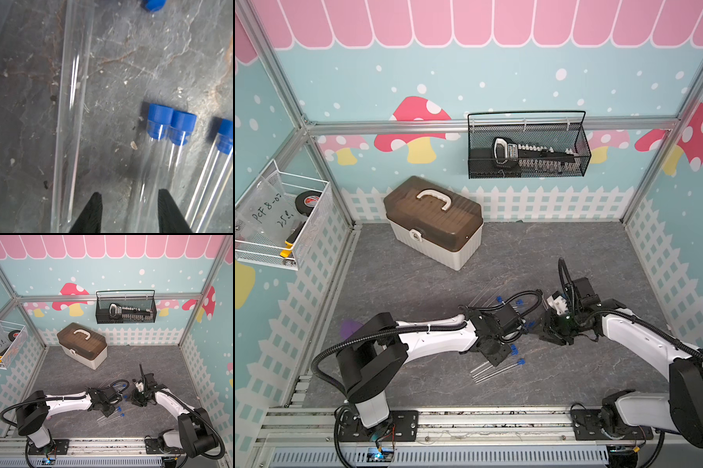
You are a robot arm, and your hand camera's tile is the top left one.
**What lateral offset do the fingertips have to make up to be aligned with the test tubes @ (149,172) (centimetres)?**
Right by 1.5 cm.

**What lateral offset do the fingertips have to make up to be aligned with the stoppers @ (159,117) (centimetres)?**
Right by 1.9 cm.

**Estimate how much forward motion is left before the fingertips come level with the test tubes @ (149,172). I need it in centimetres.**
2.0 cm.

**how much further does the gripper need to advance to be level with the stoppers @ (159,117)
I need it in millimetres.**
20 mm.

